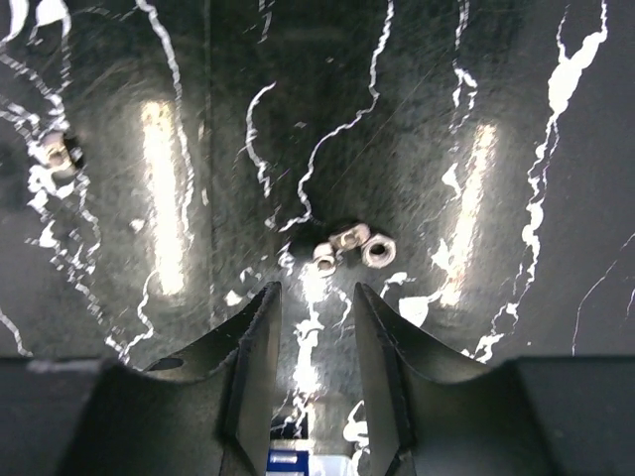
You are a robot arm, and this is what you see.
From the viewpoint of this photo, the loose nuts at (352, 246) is 15.6 cm away.
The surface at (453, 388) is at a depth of 4.3 cm.
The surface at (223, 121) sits 13.8 cm from the camera.
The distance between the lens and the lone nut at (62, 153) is 13.8 cm.
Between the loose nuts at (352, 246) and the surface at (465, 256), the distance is 5.0 cm.
